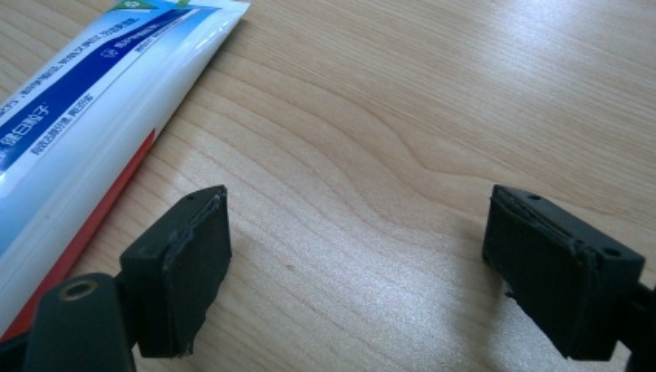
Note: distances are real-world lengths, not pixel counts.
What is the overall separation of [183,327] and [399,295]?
0.059 metres

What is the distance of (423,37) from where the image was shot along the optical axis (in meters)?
0.151

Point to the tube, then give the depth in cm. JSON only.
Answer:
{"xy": [84, 117], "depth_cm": 9.8}

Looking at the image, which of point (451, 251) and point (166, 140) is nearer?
point (451, 251)

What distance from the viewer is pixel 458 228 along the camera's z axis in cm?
10.8

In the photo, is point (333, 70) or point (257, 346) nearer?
point (257, 346)

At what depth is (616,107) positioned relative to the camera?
13.1 cm

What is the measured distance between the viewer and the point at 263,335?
9.3 cm

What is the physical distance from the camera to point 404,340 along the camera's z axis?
0.092m

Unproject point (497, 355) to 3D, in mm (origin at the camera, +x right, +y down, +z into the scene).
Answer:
(46, 46, 90)

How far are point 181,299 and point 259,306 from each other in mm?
36

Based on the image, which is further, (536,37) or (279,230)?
(536,37)

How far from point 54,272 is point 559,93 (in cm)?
18.3

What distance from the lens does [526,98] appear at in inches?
5.26

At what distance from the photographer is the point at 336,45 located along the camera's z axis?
0.489 ft

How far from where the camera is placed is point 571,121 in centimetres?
12.8

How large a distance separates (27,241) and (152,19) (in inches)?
3.85

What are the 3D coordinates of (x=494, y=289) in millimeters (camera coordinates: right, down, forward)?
(49, 30, 98)
